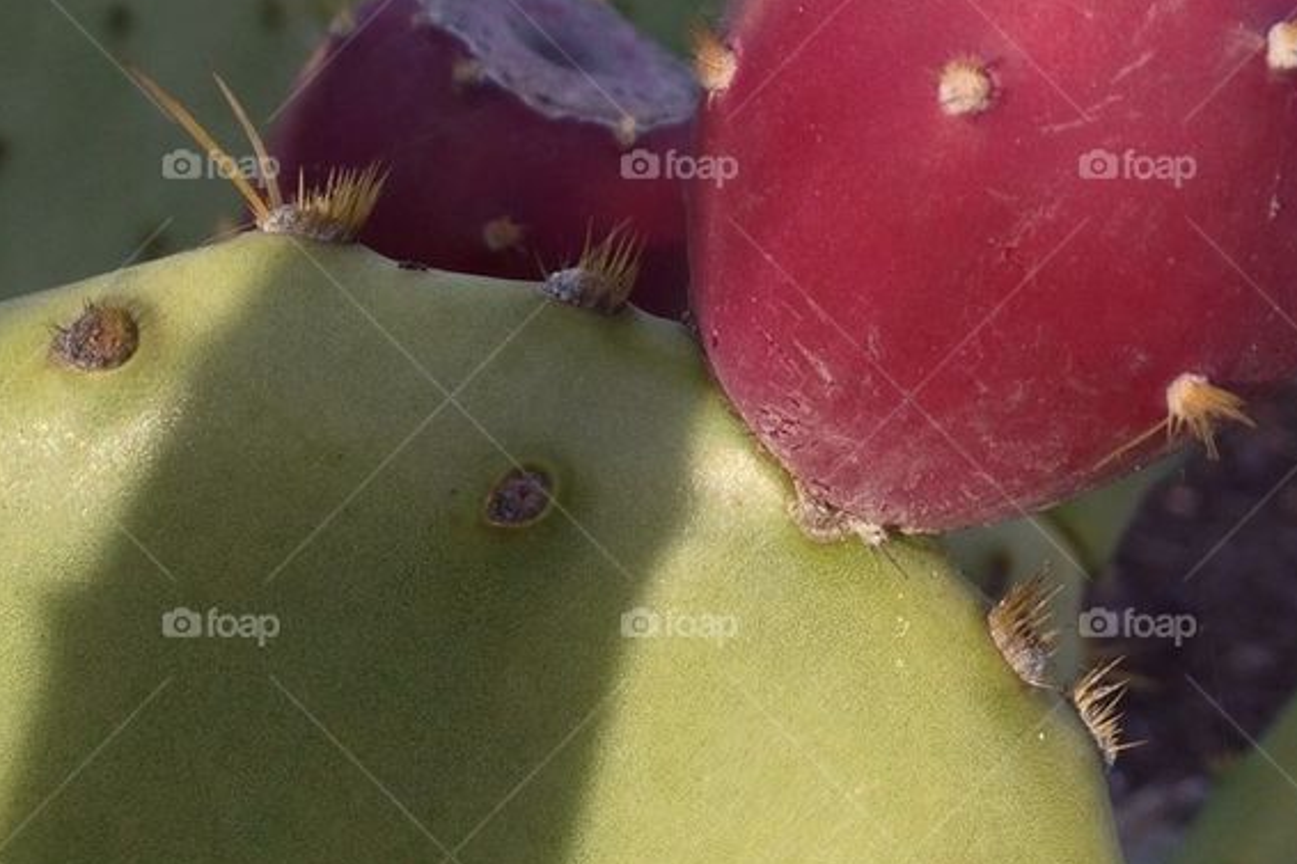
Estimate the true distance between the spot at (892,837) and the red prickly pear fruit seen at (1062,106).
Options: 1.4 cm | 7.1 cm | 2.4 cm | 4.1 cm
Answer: 7.1 cm
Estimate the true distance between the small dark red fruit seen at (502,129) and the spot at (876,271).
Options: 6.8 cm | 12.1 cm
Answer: 6.8 cm
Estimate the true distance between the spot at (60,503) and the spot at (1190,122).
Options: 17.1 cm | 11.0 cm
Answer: 11.0 cm
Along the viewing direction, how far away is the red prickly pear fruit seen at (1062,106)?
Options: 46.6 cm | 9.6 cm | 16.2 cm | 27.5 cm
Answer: 27.5 cm
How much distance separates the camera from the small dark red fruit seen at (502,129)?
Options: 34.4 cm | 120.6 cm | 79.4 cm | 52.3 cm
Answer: 34.4 cm
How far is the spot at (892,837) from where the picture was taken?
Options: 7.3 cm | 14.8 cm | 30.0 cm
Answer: 30.0 cm
